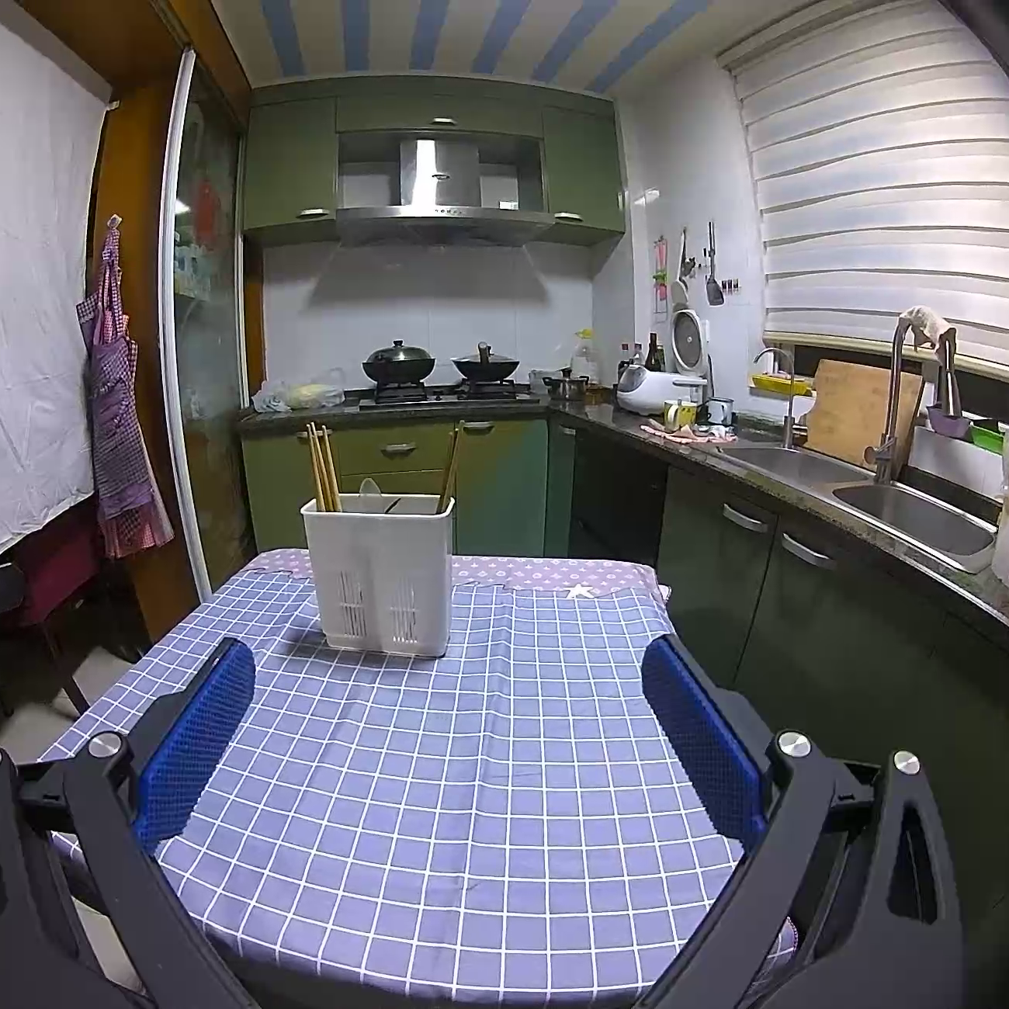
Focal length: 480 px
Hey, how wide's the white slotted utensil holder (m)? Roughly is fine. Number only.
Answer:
0.14
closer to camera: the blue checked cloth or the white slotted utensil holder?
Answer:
blue checked cloth
